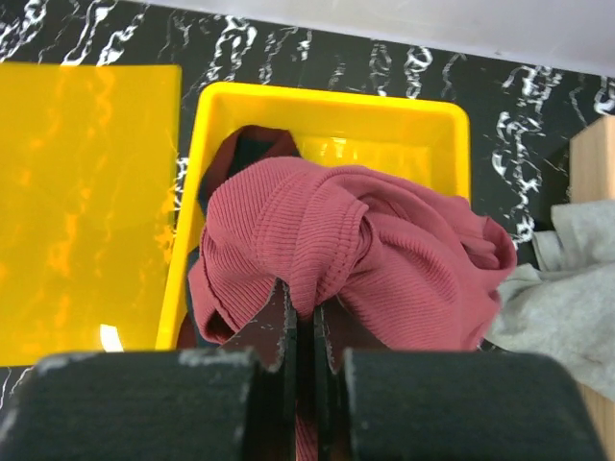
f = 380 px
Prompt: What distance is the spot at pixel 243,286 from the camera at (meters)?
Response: About 0.135 m.

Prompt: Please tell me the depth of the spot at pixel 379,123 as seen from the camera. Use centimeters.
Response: Around 36.7 cm.

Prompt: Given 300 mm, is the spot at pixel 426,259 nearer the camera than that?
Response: Yes

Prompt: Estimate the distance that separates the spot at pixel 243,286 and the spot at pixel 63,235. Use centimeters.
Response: Best guess: 31.8 cm.

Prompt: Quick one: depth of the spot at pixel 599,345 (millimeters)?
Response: Maybe 312 mm.

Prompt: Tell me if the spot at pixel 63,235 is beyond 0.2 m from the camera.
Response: Yes

